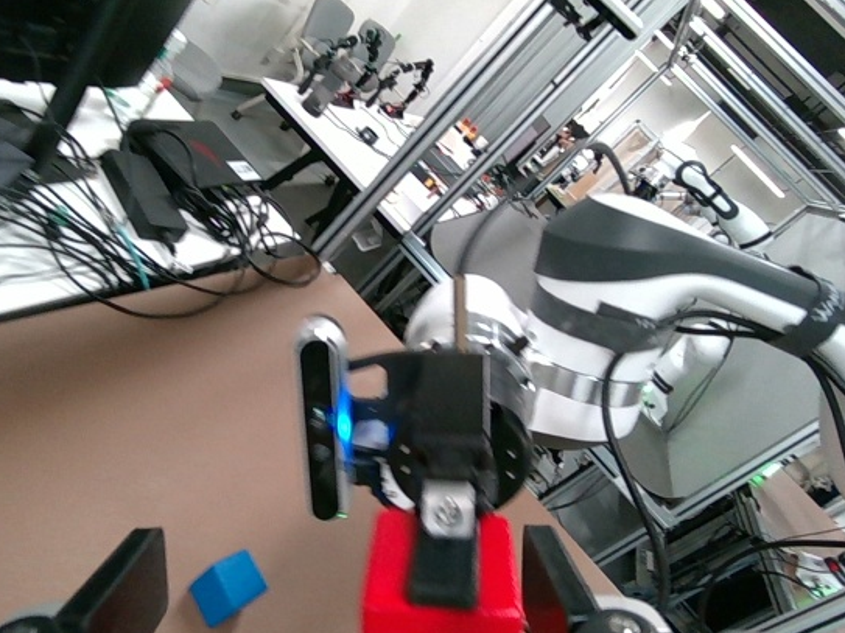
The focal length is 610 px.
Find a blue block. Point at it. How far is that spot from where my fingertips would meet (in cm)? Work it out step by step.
Where the fingertips would meet: at (345, 539), depth: about 16.4 cm
Blue block: at (231, 584), depth: about 63.0 cm
Forward = object depth - fingertip depth = 63.0 - 16.4 = 46.6 cm
Right of the fingertips: about -14.9 cm
Down from the fingertips: about 22.4 cm
Distance = sqrt(forward^2 + right^2 + down^2) = sqrt(46.6^2 + (-14.9)^2 + 22.4^2) = 53.8 cm
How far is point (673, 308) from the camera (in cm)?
44.1
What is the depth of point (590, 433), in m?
0.489
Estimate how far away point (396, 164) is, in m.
1.244
